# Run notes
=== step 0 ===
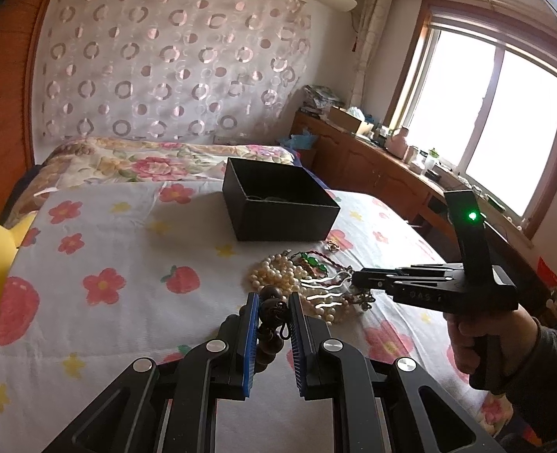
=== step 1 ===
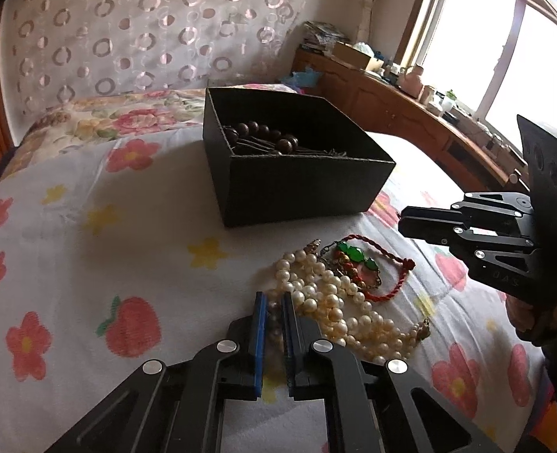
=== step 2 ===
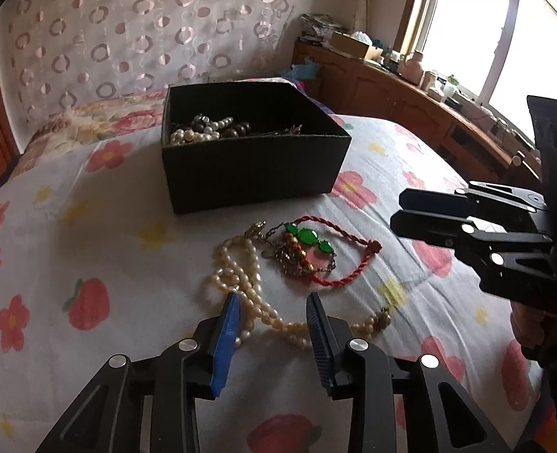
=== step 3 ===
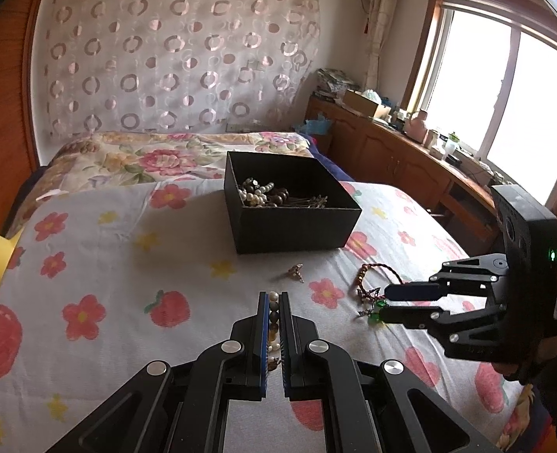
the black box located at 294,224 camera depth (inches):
9
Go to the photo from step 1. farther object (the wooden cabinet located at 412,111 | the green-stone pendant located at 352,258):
wooden cabinet
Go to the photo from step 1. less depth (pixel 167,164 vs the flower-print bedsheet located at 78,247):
flower-print bedsheet located at 78,247
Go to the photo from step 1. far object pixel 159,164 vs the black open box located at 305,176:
pixel 159,164
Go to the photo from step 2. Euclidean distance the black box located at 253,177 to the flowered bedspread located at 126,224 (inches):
4
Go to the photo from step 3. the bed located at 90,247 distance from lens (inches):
8
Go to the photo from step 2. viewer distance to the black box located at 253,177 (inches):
6
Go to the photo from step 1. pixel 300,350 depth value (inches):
3
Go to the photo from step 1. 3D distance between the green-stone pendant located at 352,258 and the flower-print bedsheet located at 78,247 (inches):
8
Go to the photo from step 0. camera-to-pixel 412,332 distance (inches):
9
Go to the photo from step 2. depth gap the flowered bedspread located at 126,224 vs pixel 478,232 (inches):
2
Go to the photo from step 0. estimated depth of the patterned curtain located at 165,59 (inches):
54
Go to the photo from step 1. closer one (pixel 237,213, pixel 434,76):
pixel 237,213
